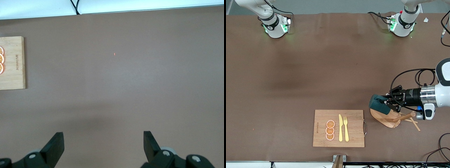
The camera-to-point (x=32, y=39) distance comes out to 62.2 centimeters.
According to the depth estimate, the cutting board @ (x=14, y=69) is 60.5 centimeters from the camera.
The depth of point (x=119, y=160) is 59.6 centimeters.
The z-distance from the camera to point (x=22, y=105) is 61.4 centimeters.
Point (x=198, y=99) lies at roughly 59.6 centimeters from the camera.
